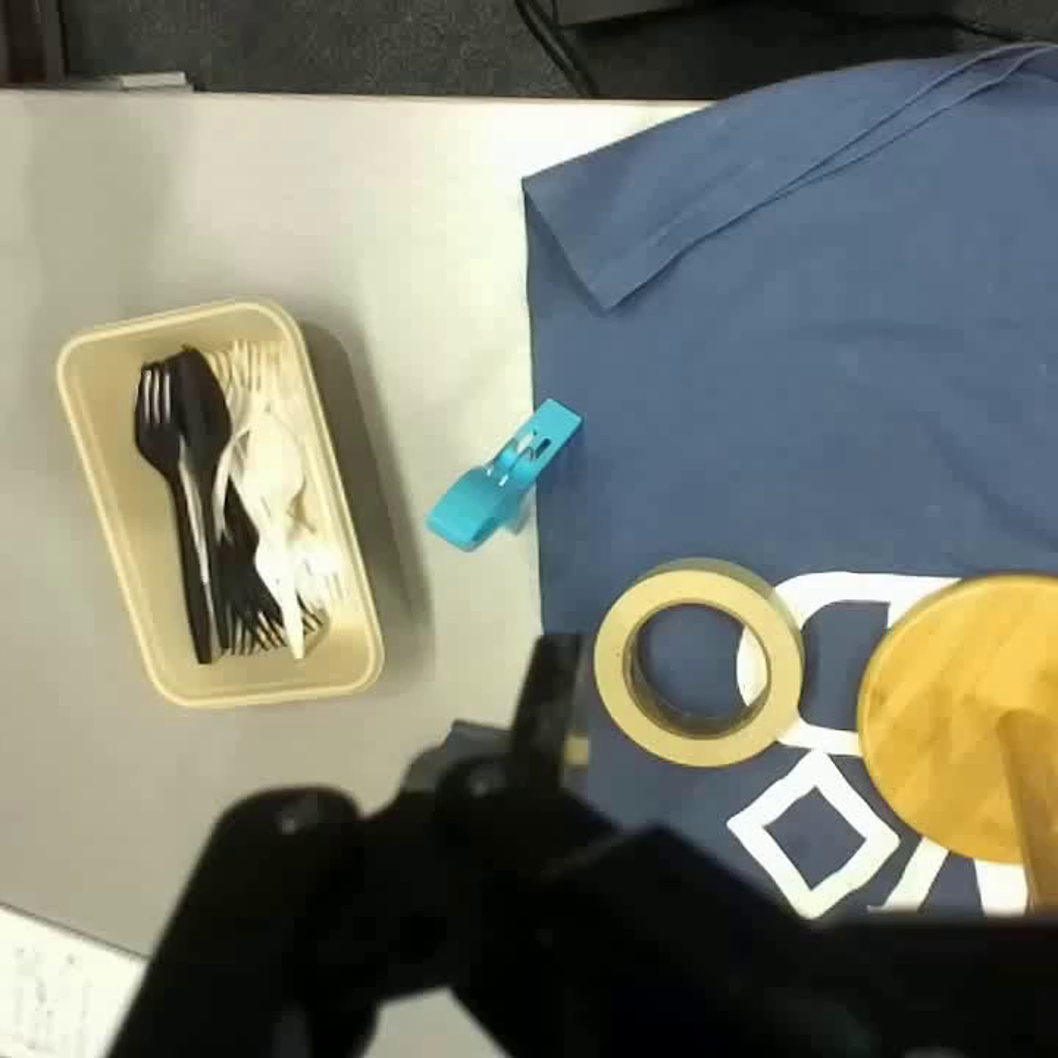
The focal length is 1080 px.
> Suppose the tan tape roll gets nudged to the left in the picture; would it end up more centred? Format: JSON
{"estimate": "yes"}
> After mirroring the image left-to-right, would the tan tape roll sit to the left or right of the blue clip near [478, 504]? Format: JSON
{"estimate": "left"}
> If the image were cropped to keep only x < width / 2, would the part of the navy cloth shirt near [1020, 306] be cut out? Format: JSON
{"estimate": "yes"}
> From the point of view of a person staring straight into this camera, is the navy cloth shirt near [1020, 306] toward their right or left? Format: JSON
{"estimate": "left"}
